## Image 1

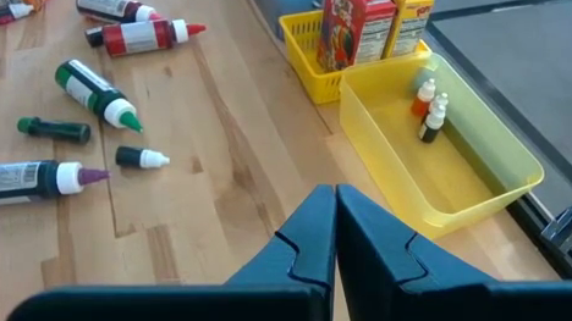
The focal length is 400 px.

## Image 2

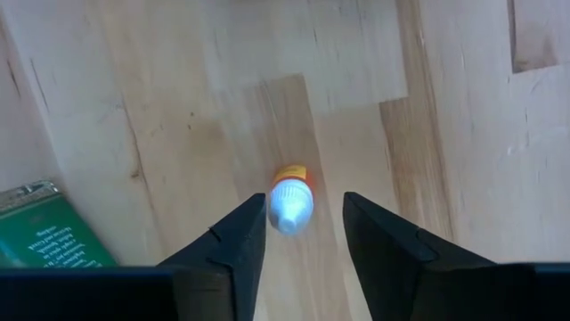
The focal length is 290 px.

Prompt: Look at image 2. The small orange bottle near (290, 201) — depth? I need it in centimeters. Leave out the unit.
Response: 10.5

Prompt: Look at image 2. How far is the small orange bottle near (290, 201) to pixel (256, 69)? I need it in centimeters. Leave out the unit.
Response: 6.4

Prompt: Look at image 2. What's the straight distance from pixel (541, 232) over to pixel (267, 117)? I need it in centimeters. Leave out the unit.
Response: 13.8

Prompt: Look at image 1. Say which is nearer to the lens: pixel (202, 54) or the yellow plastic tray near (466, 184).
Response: yellow plastic tray near (466, 184)

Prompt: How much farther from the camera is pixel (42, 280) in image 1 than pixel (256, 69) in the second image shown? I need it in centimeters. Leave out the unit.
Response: 19.1

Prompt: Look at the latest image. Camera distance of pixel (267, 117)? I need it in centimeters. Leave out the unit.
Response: 13.6

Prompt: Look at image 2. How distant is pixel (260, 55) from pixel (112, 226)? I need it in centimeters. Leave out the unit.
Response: 11.8

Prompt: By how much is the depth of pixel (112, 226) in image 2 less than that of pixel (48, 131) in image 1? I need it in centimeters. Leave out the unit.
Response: 24.0

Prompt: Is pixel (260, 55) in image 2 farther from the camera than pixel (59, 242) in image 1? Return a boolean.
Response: false

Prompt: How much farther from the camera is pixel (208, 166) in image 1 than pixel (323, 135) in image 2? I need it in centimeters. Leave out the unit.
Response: 26.3

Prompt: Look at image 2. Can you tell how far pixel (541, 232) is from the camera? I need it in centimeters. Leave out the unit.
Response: 13.3

